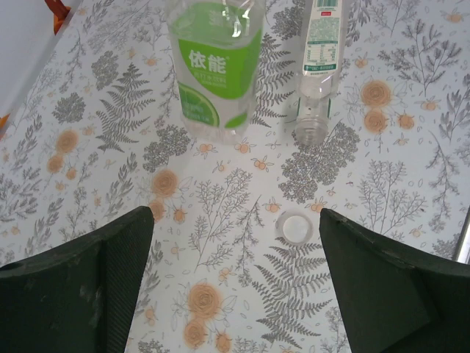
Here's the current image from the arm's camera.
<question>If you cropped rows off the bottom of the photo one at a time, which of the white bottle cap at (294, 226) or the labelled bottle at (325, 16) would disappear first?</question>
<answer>the white bottle cap</answer>
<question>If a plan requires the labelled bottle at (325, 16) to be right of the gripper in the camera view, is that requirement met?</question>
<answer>yes</answer>
